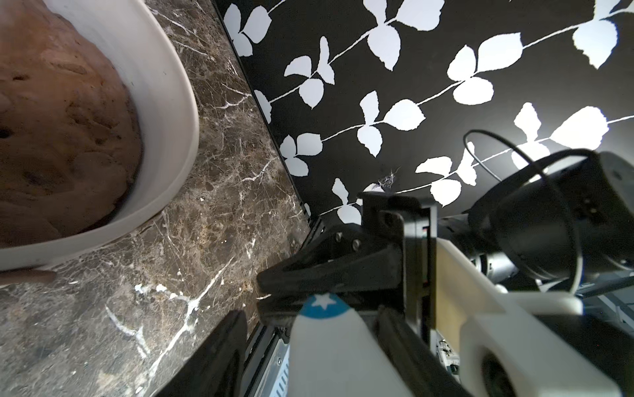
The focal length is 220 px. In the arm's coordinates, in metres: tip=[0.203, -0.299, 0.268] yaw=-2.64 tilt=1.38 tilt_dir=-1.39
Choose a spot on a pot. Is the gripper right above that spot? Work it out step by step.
Pot: pixel (160, 112)
Where the gripper would land: (57, 362)
Gap right in the image ≈ -0.069 m, ignoring height (the point only appears right of the landing spot because of the viewpoint)
Gap up in the image ≈ 0.154 m
Image right, in the arm's axes = (cos(yaw), sin(yaw)) = (cos(-2.64), sin(-2.64)) = (-0.877, -0.481)
Image up, in the arm's axes = (-sin(yaw), cos(yaw)) = (0.481, -0.877)
Move = gap right × image right + gap up × image up = -0.069 × (-0.877, -0.481) + 0.154 × (0.481, -0.877) = (0.135, -0.102) m
New position = tip + move = (0.203, -0.299) + (0.135, -0.102) = (0.338, -0.401) m
Length of the move = √(0.135² + (-0.102)²) = 0.169 m
Lined up (within 0.02 m)? 0.169 ≥ 0.02, so no
